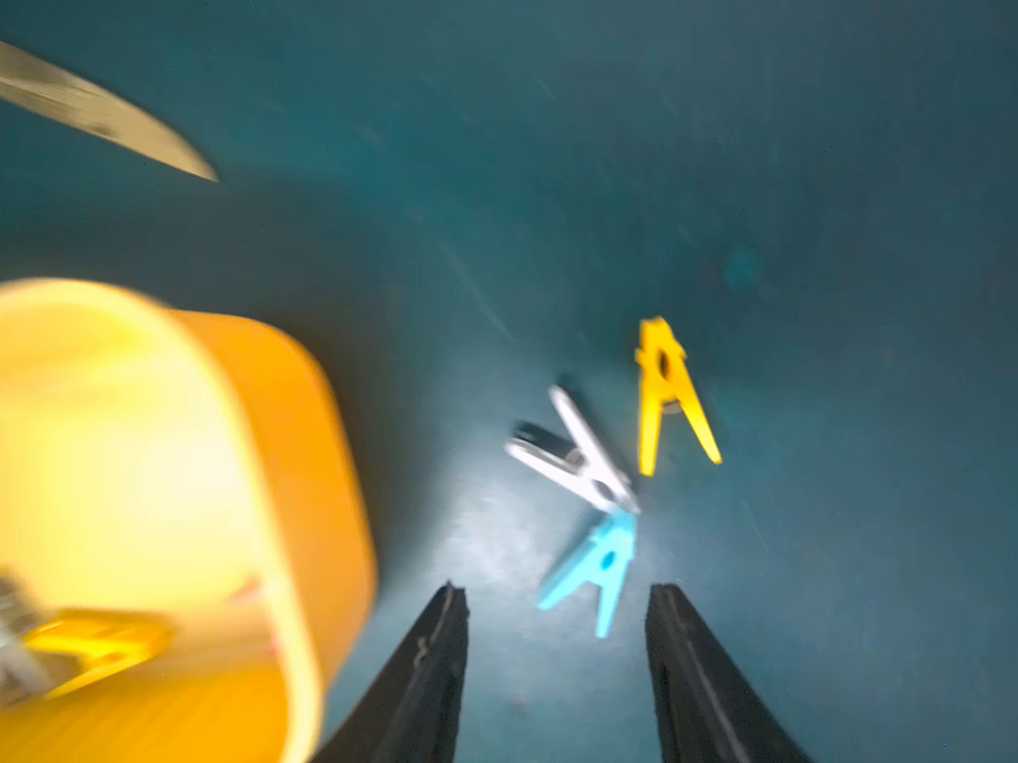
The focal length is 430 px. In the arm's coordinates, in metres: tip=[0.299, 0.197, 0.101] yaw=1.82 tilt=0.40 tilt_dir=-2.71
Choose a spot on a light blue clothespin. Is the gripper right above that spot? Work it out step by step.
Light blue clothespin: pixel (595, 563)
Going straight down, the gripper lands at: (568, 489)
Error right in the image ≈ 0.012 m
Error up in the image ≈ -0.027 m
Image right, in the arm's axes = (cos(yaw), sin(yaw)) = (cos(1.82), sin(1.82)) = (-0.247, 0.969)
Image up, in the arm's axes = (-sin(yaw), cos(yaw)) = (-0.969, -0.247)
Move = error right × image right + error up × image up = 0.012 × (-0.247, 0.969) + (-0.027) × (-0.969, -0.247) = (0.023, 0.018) m
Goal = tip + move = (0.299, 0.197) + (0.023, 0.018) = (0.322, 0.215) m
Length of the move = √(0.023² + 0.018²) = 0.029 m
Lined up (within 0.02 m)? 0.029 ≥ 0.02, so no
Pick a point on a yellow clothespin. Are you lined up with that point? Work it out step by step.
Yellow clothespin: pixel (659, 356)
Going straight down, the gripper lands at: (568, 489)
Error right in the image ≈ 0.035 m
Error up in the image ≈ 0.054 m
Image right, in the arm's axes = (cos(yaw), sin(yaw)) = (cos(1.82), sin(1.82)) = (-0.247, 0.969)
Image up, in the arm's axes = (-sin(yaw), cos(yaw)) = (-0.969, -0.247)
Move = error right × image right + error up × image up = 0.035 × (-0.247, 0.969) + 0.054 × (-0.969, -0.247) = (-0.061, 0.021) m
Goal = tip + move = (0.299, 0.197) + (-0.061, 0.021) = (0.238, 0.218) m
Length of the move = √((-0.061)² + 0.021²) = 0.065 m
Lined up (within 0.02 m)? 0.065 ≥ 0.02, so no
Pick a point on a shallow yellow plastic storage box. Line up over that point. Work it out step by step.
Shallow yellow plastic storage box: pixel (137, 462)
Going straight down, the gripper lands at: (568, 489)
Error right in the image ≈ -0.197 m
Error up in the image ≈ 0.006 m
Image right, in the arm's axes = (cos(yaw), sin(yaw)) = (cos(1.82), sin(1.82)) = (-0.247, 0.969)
Image up, in the arm's axes = (-sin(yaw), cos(yaw)) = (-0.969, -0.247)
Move = error right × image right + error up × image up = -0.197 × (-0.247, 0.969) + 0.006 × (-0.969, -0.247) = (0.043, -0.192) m
Goal = tip + move = (0.299, 0.197) + (0.043, -0.192) = (0.342, 0.005) m
Length of the move = √(0.043² + (-0.192)²) = 0.197 m
Lined up before moving (within 0.02 m)? 0.197 ≥ 0.02, so no
